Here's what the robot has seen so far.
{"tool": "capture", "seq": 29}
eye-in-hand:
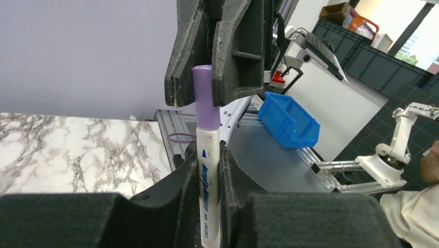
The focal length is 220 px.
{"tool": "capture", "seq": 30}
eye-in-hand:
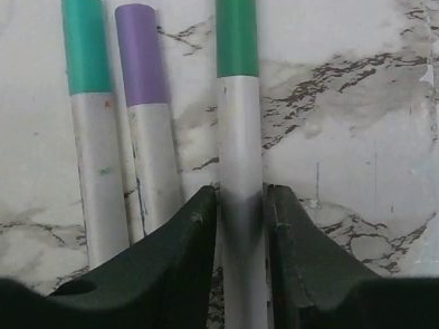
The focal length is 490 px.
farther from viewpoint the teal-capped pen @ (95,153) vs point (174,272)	the teal-capped pen @ (95,153)
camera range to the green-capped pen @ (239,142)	14.4 centimetres
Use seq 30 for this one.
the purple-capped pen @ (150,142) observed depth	15.0 centimetres
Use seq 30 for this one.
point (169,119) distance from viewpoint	15.3 centimetres
